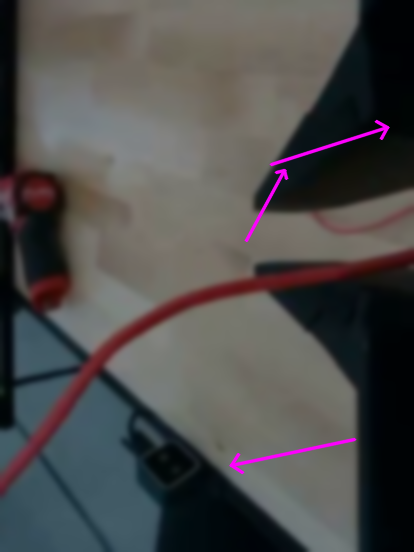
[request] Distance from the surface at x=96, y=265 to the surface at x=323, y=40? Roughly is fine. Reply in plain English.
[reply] The distance from the surface at x=323, y=40 to the surface at x=96, y=265 is 0.32 metres.
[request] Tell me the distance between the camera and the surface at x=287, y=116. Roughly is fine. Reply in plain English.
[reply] The estimated depth of the surface at x=287, y=116 from the camera is 0.28 metres.
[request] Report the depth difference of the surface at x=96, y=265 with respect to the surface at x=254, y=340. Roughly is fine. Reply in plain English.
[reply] The offset in depth of the surface at x=96, y=265 relative to the surface at x=254, y=340 is 0.15 metres.
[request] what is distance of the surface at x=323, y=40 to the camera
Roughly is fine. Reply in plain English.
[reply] From where the picture was taken, the surface at x=323, y=40 is about 0.26 metres away.
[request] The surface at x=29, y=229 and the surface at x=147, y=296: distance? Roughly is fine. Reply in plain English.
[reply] The distance from the surface at x=29, y=229 to the surface at x=147, y=296 is 0.18 metres.
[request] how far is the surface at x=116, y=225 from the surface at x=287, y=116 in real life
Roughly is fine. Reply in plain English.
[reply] The actual distance between the surface at x=287, y=116 and the surface at x=116, y=225 is close to 0.22 metres.
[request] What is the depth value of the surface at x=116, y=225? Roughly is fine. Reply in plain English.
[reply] Measured from the camera, the surface at x=116, y=225 is 0.44 metres away.
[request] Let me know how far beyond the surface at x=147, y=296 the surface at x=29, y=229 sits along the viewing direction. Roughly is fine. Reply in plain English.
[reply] The extra depth of the surface at x=29, y=229 over the surface at x=147, y=296 is 0.07 metres.
